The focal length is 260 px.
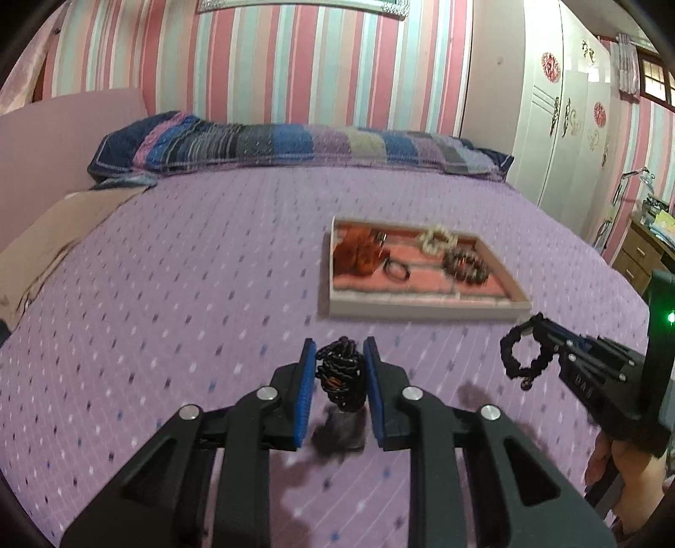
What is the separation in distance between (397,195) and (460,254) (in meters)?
0.367

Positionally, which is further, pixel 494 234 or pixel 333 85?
pixel 333 85

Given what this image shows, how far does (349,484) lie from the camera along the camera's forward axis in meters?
0.168

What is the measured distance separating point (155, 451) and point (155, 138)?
1395mm

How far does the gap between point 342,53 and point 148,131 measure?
1.238m

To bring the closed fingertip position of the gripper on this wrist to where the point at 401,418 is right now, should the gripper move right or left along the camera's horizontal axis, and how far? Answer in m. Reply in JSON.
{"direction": "right", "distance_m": 0.019}

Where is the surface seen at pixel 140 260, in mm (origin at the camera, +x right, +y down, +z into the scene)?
(-381, -31, 396)

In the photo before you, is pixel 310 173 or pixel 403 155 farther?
pixel 403 155

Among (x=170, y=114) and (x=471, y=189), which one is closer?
(x=471, y=189)

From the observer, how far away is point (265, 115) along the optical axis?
1.384 metres

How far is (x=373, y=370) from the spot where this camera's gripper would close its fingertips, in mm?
41

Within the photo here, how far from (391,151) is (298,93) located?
32.05 inches

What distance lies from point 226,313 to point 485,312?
36.4 cm

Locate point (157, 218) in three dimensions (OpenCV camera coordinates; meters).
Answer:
(-0.471, -0.153, 0.547)

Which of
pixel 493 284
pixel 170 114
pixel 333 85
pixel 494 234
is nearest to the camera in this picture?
pixel 493 284

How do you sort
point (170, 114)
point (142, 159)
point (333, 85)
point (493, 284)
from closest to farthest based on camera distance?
1. point (493, 284)
2. point (142, 159)
3. point (170, 114)
4. point (333, 85)

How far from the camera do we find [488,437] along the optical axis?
0.049 m

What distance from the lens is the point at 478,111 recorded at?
4.386 feet

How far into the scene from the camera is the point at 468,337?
0.318m

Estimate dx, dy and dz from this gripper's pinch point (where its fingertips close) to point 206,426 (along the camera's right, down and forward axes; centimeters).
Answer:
(-3.8, 0.9, -7.0)

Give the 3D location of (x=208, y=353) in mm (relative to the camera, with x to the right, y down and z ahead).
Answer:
(-149, 89, 263)

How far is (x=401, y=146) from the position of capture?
1079 millimetres

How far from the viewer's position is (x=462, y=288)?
1.336 feet

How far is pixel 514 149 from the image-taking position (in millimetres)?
1123

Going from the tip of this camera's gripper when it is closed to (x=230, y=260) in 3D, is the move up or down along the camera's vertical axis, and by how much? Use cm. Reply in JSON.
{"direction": "up", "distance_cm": 6.2}

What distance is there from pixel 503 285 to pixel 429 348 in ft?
0.807

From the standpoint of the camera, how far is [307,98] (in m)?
1.365
